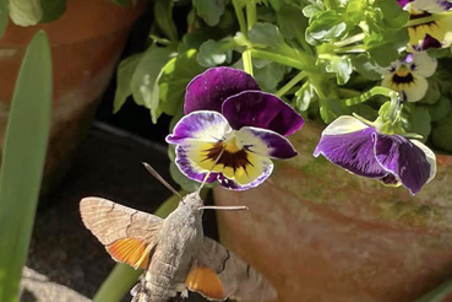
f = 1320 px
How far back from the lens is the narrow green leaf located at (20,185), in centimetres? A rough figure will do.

Approximately 41cm.

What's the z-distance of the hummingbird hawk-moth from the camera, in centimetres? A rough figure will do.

Approximately 34cm.

